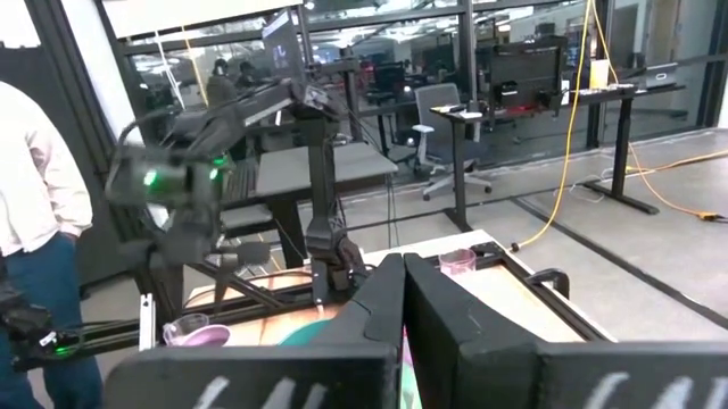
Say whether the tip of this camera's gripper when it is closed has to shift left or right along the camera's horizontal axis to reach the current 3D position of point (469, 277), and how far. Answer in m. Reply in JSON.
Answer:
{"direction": "right", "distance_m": 0.206}

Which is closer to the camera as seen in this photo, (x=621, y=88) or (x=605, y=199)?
(x=621, y=88)

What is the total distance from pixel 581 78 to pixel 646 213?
1.224 meters

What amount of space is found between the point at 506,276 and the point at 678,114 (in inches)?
212.28

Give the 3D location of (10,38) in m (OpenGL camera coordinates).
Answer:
(-2.645, 1.234, -2.701)

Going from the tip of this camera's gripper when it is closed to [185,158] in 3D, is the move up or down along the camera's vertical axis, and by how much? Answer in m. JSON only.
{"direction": "up", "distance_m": 0.076}

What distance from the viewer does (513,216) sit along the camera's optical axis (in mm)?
3245

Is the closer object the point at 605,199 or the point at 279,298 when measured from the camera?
the point at 279,298

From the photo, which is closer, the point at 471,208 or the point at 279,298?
the point at 279,298

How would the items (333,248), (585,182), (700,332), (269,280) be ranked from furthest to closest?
(585,182) > (700,332) > (269,280) > (333,248)

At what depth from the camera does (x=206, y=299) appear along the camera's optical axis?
2.817 ft

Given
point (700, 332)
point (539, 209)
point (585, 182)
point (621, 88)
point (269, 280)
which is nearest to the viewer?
point (269, 280)

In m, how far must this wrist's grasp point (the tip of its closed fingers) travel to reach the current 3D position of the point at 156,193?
0.413

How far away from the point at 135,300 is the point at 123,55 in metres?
2.433

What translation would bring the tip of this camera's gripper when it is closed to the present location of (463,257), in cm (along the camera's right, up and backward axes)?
(18.7, -9.1, -68.3)

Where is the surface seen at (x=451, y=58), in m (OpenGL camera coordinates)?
(0.878, 1.629, -4.067)

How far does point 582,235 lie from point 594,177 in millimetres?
1405

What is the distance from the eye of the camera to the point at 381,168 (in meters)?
1.287

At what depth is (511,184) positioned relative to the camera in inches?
156.72

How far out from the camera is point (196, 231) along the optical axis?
1.516ft

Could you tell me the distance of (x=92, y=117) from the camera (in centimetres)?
60.6

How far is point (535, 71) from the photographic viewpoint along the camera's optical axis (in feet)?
7.824

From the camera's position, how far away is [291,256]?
1.226 metres

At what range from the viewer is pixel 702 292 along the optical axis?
6.590 feet

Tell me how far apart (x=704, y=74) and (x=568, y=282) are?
5.504 m

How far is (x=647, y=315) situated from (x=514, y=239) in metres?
1.047

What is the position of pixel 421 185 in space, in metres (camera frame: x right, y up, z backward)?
(0.568, 0.232, -4.204)
